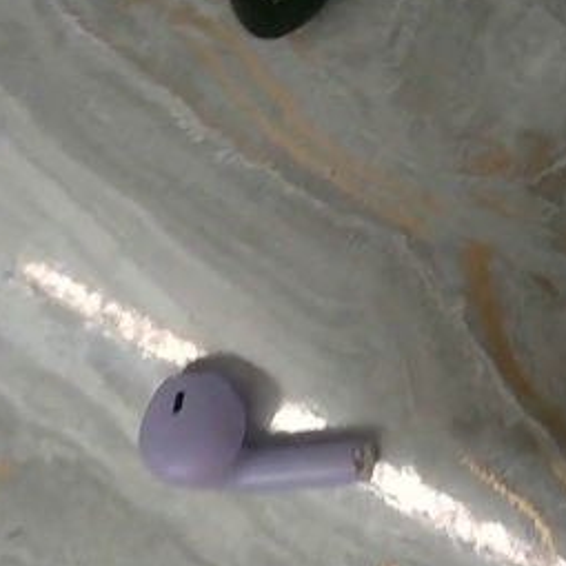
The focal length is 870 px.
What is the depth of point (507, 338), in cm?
11.4
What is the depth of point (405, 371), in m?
0.119
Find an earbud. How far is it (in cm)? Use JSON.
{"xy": [198, 418], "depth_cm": 11.9}
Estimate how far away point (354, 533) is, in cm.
12.8
